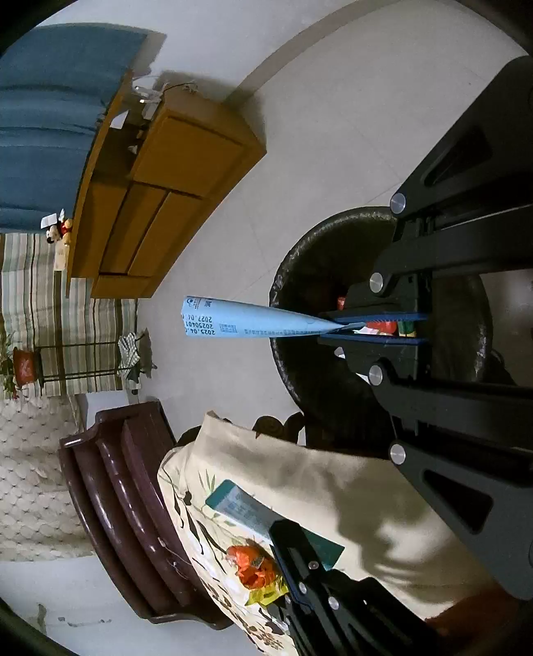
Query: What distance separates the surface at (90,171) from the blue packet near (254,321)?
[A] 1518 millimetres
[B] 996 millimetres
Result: B
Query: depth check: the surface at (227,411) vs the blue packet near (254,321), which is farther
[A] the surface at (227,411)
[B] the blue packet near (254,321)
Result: A
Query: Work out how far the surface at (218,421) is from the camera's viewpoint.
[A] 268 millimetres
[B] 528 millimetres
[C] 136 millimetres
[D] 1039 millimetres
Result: A
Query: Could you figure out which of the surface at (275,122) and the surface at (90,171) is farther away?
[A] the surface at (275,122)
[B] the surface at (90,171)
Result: A
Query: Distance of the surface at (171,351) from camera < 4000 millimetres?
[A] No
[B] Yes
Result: B
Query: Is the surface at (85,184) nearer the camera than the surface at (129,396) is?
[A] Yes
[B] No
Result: A
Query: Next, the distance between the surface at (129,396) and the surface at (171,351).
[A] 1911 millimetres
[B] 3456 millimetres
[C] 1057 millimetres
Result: C
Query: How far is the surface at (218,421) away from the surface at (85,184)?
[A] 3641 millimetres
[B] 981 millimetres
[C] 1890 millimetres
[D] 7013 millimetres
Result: B
